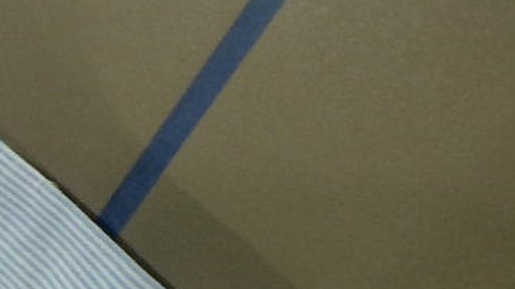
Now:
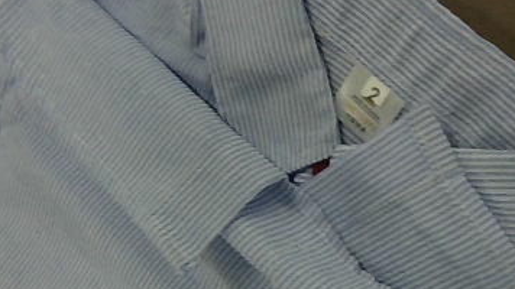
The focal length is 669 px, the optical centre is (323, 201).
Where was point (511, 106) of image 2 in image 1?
out of view
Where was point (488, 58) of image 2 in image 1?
out of view
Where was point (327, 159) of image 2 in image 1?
out of view
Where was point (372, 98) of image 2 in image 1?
out of view
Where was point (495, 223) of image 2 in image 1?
out of view
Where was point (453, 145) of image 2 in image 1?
out of view
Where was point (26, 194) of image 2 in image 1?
out of view
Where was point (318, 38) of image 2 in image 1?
out of view
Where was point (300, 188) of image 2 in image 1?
out of view
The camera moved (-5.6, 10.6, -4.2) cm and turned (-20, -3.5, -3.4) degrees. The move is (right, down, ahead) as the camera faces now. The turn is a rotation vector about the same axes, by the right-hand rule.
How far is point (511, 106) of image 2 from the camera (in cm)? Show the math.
Match in image 1: out of view, so can't triangulate
Depth by eye ≈ 24.0 cm
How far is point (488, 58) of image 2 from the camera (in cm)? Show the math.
Match in image 1: out of view, so can't triangulate
Depth by eye ≈ 24.0 cm
